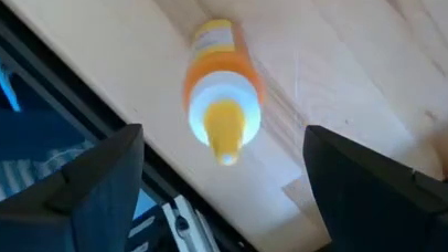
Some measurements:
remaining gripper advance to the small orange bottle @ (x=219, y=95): 3 cm.
